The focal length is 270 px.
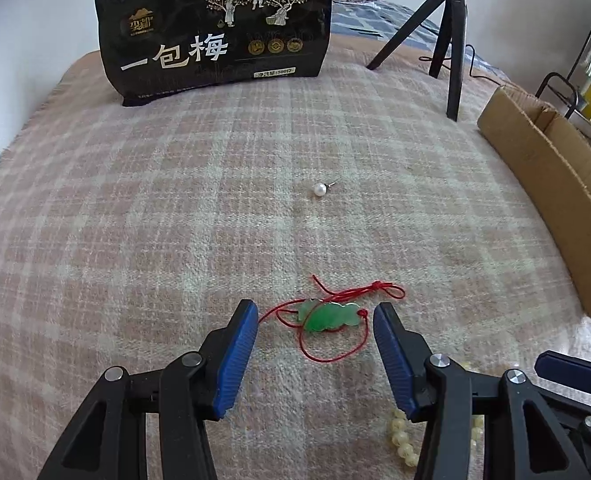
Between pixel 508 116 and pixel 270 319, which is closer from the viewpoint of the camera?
pixel 270 319

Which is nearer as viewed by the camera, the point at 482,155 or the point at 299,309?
the point at 299,309

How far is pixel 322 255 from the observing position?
0.150 meters

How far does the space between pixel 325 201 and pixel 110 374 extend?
0.148 m

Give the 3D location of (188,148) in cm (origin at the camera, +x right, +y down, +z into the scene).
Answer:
(-8.2, -6.9, 18.9)

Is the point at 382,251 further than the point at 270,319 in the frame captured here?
Yes

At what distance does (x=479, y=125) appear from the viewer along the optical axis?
24.4cm

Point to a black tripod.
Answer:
[446,32]

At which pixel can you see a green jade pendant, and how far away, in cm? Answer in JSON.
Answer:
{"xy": [330, 317], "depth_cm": 12.9}

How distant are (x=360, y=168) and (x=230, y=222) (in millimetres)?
100

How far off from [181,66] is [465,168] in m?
0.287

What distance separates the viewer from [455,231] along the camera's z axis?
16.5 cm

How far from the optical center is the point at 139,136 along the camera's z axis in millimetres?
197

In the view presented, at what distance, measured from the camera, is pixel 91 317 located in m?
0.118

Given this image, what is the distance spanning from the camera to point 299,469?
9.2cm

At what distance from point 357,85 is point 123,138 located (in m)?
0.247

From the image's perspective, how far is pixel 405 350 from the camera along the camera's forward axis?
0.080m

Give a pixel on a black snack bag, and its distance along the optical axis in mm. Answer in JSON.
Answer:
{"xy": [217, 31], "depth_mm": 200}

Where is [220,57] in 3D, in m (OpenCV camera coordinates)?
(-0.078, -0.181, 0.222)

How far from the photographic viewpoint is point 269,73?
251 millimetres
